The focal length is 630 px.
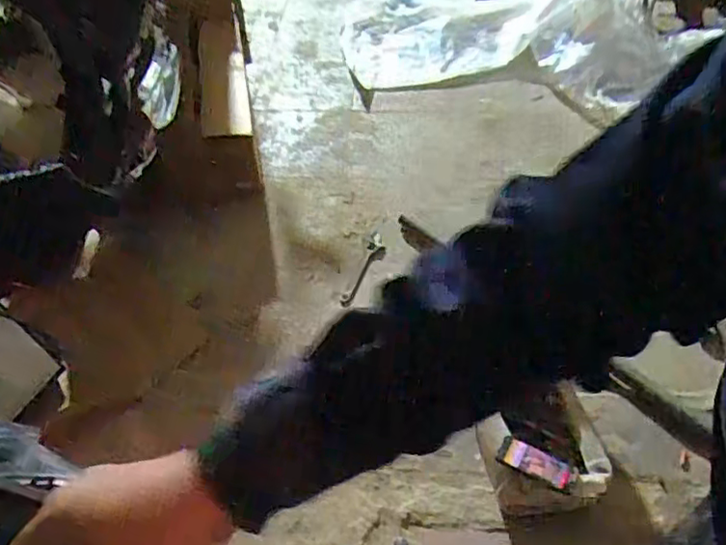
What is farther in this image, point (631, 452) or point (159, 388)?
point (159, 388)

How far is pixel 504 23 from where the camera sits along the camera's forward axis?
8.354ft

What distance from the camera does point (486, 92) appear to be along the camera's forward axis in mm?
2399

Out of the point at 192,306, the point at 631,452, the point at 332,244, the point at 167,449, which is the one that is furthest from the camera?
the point at 332,244

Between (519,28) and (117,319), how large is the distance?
1828 mm

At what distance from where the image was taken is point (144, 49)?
8.610ft

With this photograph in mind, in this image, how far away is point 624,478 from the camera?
141.6cm

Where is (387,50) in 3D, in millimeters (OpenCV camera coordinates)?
(106, -981, 2793)

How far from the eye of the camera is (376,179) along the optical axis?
2.12 metres

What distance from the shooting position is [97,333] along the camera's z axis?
177.6 cm

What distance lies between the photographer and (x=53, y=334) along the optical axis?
1747 mm

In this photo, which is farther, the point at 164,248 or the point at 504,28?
the point at 504,28

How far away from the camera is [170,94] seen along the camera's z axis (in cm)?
271.2

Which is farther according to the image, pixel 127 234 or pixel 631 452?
pixel 127 234

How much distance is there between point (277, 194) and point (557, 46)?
47.32 inches

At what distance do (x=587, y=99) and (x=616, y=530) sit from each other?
1.65 m

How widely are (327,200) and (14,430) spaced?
1.57 metres

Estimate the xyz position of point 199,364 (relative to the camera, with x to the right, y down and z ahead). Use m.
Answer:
(-0.445, 0.248, 1.716)

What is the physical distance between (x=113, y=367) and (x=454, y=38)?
1.83 meters

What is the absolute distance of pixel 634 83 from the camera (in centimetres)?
249.5

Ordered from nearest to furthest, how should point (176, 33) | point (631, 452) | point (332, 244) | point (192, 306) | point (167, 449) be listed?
1. point (631, 452)
2. point (167, 449)
3. point (192, 306)
4. point (332, 244)
5. point (176, 33)

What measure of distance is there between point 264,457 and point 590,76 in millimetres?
2356

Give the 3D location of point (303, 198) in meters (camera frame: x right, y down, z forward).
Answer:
(-0.200, -0.248, 2.109)
